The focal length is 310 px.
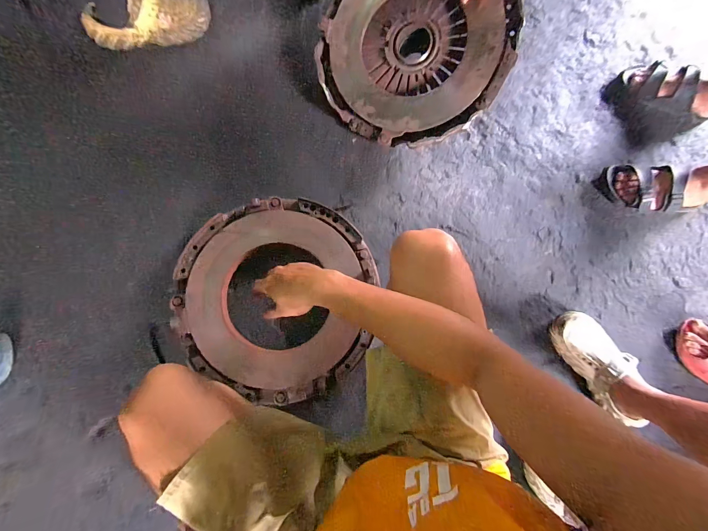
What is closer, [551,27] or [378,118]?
[378,118]

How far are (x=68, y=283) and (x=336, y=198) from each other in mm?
703

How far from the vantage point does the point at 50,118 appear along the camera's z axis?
2.688ft

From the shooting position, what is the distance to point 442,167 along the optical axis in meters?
0.833

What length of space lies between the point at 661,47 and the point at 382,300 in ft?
4.054

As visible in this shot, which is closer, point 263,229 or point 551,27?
point 263,229

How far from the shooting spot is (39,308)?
29.59 inches

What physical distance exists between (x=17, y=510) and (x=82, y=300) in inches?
18.44

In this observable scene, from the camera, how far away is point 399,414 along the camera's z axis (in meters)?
0.476

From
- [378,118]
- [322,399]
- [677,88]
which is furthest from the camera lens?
[677,88]

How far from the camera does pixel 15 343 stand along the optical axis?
2.327 ft

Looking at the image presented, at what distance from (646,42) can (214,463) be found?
4.910 feet

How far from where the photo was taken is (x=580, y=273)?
81.6cm

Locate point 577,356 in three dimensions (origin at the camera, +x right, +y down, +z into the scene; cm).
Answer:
(51.7, 21.1, 72.6)

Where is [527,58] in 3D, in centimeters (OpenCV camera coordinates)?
(49.4, -59.0, 89.1)

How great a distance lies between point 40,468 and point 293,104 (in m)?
1.062

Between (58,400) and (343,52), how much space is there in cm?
110.4

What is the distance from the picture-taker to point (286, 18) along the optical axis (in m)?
0.912

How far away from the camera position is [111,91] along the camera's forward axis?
90.0cm

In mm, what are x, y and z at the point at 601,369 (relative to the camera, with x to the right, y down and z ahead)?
(550, 231, 696)

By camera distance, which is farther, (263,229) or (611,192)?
(611,192)

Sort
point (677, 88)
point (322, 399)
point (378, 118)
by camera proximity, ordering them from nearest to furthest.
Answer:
point (322, 399) → point (378, 118) → point (677, 88)

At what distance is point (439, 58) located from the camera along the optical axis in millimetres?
742
